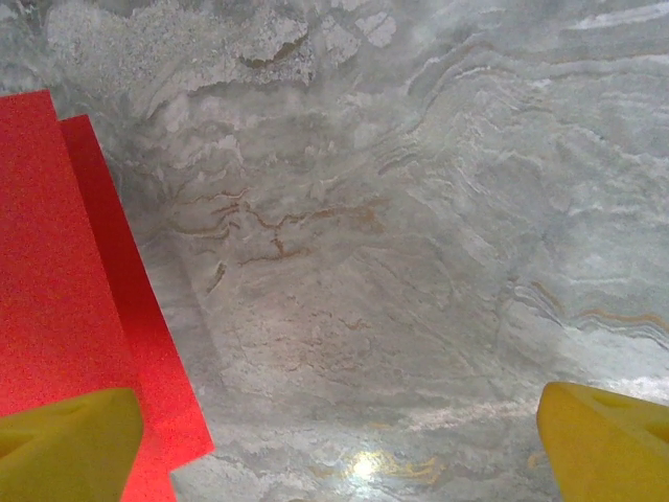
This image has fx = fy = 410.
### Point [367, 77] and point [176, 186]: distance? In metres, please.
0.132 metres

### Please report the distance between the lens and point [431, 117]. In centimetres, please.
14.7 centimetres

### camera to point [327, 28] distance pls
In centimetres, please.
16.3 centimetres

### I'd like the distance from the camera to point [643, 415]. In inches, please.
2.9 inches

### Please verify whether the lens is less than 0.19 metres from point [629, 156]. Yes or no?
Yes

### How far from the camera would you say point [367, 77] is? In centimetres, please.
15.8 centimetres

